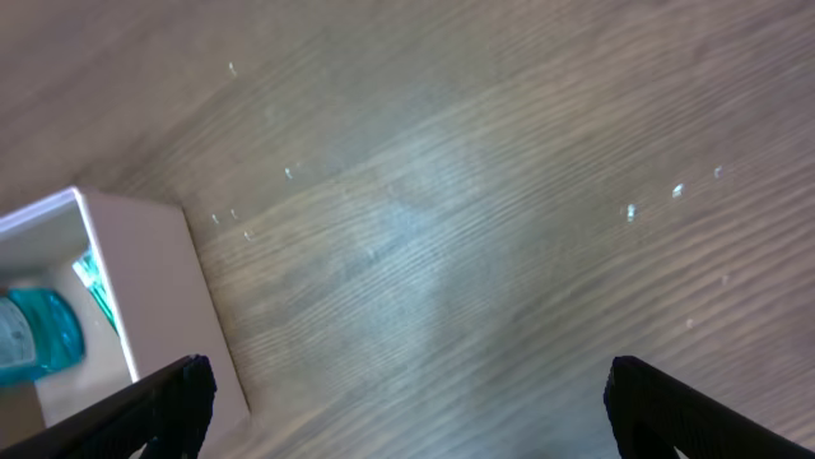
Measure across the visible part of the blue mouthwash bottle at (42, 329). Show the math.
Actual span ≈ 7.1 cm
Opposite edges: (42, 288), (42, 375)
Span in pixels = 375 - 288 = 87 px
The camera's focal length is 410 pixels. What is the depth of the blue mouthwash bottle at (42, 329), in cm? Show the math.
Depth = focal length × actual span / span in pixels = 410 × 7.1 / 87 = 33.5 cm
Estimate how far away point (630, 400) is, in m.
0.083
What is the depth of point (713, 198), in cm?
30.4
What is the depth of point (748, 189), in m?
0.301
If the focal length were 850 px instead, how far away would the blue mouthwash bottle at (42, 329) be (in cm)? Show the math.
Depth = focal length × actual span / span in pixels = 850 × 7.1 / 87 = 69.4 cm
